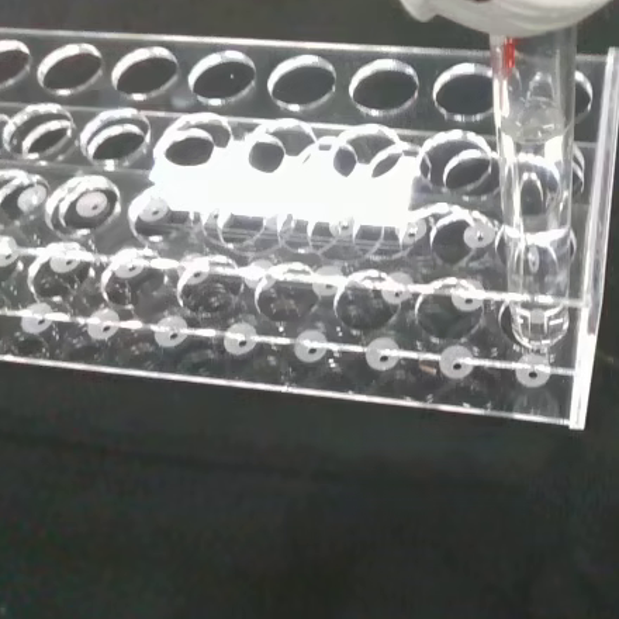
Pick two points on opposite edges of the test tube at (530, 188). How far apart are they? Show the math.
Actual size: about 1.7 cm
Endpoints: (501, 188), (571, 188)
Apparent size = 571 - 501 = 70 px
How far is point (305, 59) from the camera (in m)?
0.25
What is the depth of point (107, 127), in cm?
25.5
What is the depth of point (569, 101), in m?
0.19
